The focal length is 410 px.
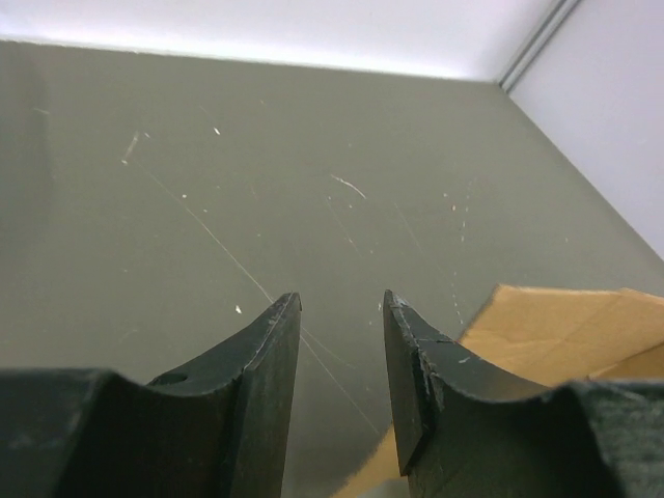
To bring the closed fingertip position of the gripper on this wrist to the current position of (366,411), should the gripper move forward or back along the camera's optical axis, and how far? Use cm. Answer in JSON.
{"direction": "forward", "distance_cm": 12.3}

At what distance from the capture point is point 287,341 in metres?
0.118

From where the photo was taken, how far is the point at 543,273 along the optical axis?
43.8cm

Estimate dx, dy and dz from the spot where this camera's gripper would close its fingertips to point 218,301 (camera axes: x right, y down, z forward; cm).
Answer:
(-8.3, 1.6, 13.0)

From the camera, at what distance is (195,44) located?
0.449 metres

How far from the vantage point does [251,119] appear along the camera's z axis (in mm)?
407

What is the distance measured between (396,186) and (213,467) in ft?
1.290

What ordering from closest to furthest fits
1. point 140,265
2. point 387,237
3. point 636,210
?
point 140,265 < point 387,237 < point 636,210

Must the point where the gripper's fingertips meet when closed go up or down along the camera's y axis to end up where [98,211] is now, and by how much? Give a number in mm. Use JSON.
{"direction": "up", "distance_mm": 47}

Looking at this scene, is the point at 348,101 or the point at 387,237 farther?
the point at 348,101

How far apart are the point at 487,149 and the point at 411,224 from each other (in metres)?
0.234

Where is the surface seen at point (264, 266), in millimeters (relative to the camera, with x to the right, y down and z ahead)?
(-56, 12, 310)

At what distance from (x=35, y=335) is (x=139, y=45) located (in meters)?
0.325

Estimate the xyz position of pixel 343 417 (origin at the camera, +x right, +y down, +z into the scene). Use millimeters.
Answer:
(4, 110, 264)

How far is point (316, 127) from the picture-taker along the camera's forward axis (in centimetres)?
44.1

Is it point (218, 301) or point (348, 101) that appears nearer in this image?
point (218, 301)

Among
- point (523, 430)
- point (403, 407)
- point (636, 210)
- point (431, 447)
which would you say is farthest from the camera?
point (636, 210)

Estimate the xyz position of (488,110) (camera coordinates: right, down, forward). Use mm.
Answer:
(240, -221, 640)

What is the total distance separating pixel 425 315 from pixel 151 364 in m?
0.211

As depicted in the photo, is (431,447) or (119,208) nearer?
(431,447)

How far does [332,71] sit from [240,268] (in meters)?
0.341

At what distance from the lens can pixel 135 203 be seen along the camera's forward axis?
300 mm

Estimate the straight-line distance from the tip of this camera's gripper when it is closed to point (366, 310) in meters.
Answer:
0.176

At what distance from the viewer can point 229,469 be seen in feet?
0.218

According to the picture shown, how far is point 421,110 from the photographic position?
0.554 m

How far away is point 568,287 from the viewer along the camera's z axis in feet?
1.444

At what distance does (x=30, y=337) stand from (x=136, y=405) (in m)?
0.240
